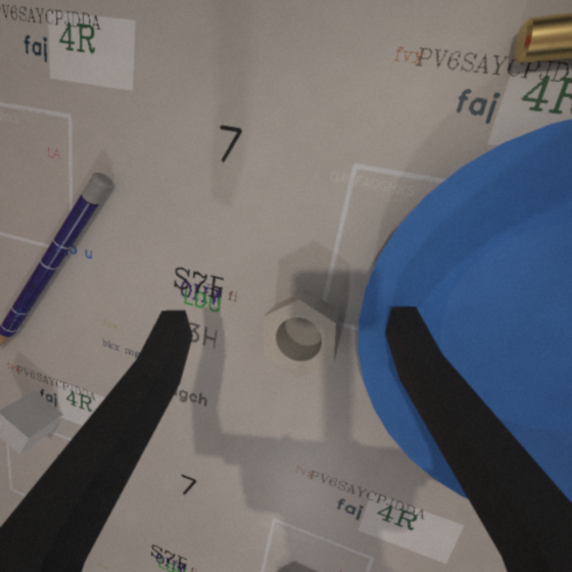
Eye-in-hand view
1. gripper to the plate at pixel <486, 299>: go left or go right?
right
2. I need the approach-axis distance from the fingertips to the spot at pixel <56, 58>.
10.2 cm
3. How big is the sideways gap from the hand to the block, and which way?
16.1 cm to the left
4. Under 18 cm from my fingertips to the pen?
yep
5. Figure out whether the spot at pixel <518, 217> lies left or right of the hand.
right
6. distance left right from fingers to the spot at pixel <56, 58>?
11.1 cm to the left
